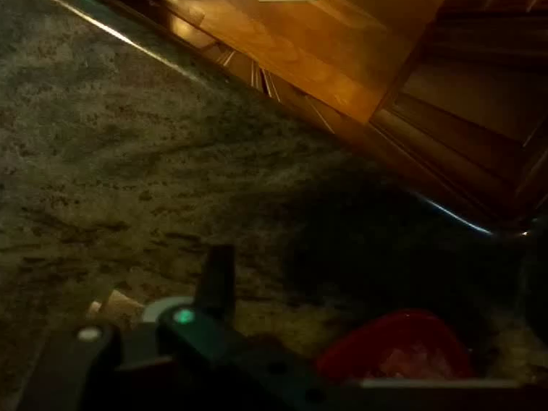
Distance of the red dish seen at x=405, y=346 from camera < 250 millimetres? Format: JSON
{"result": false}

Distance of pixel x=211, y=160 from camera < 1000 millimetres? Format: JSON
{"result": true}

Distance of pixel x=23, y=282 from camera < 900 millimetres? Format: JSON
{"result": true}

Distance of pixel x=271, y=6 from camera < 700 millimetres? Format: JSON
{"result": false}

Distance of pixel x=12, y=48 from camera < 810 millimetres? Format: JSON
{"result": true}

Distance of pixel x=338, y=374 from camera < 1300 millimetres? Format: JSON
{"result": true}

